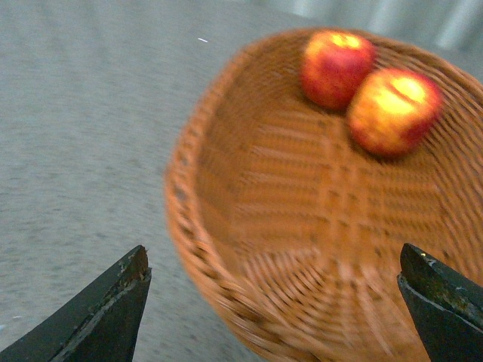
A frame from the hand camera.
What are the components, in centimetres, of the vector that starts at the fingertips and ends at the apple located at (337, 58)? Use camera axes x right, y up, z backward. Answer: (8.1, 13.9, -17.6)
